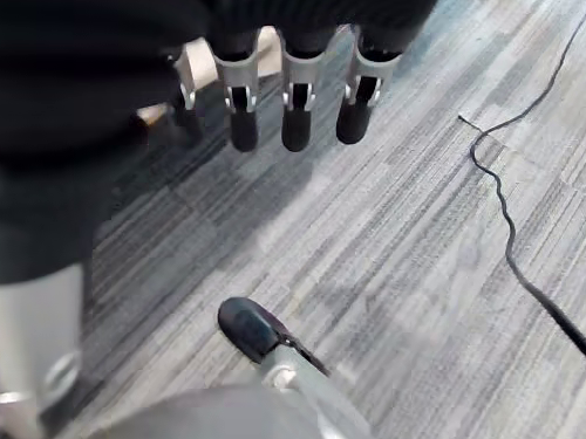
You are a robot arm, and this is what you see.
depth of the spot at 556,399
Use cm.
50.5cm.

depth of the spot at 531,95
Use cm.
71.0cm.

depth of the spot at 232,350
Use cm.
52.0cm.

depth of the spot at 495,239
Use cm.
58.9cm.

